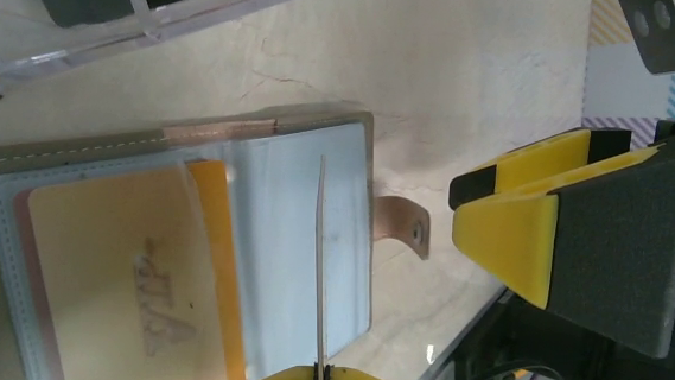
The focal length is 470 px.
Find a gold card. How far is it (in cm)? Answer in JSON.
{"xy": [121, 240], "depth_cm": 12.0}
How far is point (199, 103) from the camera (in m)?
0.142
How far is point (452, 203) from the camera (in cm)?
21.9
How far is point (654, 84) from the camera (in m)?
0.546
